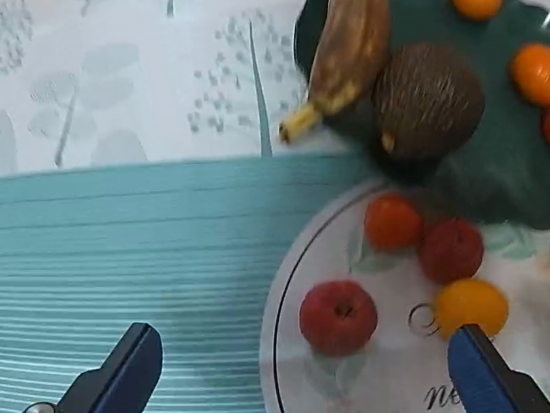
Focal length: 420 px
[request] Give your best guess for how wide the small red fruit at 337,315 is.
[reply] 3.4 cm
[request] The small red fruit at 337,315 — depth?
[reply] 17.1 cm
